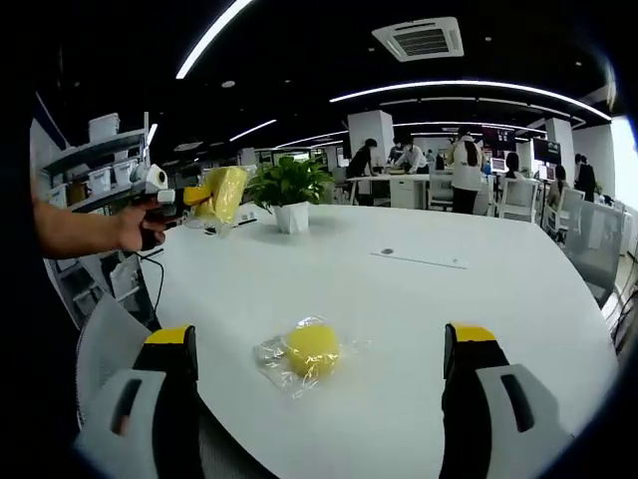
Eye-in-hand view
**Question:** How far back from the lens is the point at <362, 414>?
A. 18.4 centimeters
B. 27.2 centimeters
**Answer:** A.

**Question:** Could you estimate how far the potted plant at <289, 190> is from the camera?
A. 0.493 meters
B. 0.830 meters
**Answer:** B.

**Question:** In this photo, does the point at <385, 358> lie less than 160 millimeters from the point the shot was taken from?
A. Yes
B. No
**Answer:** B.

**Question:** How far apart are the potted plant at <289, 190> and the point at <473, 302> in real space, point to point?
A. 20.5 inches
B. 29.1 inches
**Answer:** B.

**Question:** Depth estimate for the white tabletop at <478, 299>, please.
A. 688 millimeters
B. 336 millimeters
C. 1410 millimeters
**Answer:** B.

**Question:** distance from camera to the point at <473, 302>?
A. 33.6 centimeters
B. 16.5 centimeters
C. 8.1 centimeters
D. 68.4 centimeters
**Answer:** A.

